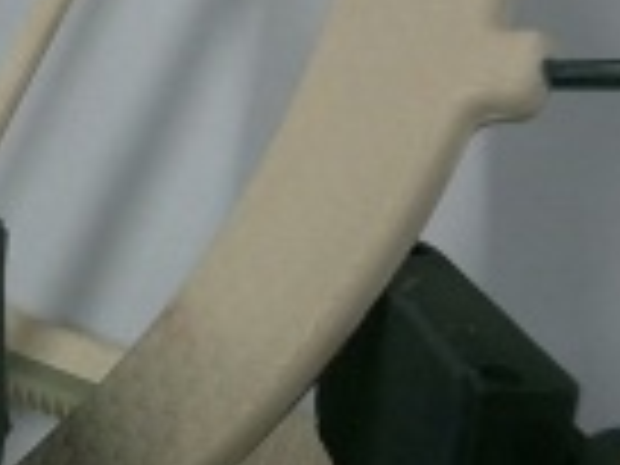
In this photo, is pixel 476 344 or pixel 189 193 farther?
pixel 189 193

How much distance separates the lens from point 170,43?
16.7 cm

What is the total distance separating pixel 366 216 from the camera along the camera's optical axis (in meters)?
0.083

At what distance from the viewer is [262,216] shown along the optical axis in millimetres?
86

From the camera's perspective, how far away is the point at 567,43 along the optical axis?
15.0cm

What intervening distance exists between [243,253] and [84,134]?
0.084m

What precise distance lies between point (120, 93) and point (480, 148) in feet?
0.193

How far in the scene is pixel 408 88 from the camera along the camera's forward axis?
85mm

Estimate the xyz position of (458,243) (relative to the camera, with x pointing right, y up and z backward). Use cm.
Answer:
(1.8, -0.1, -13.7)

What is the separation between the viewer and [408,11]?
0.087m

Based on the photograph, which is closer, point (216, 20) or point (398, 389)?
point (398, 389)

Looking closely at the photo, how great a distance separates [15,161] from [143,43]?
3.0 cm

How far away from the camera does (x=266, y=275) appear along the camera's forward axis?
0.277 ft

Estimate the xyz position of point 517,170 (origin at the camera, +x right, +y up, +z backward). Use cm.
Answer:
(2.6, 0.8, -14.1)

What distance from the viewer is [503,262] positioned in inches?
5.31

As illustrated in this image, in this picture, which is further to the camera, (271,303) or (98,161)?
(98,161)

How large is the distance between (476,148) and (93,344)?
60 mm
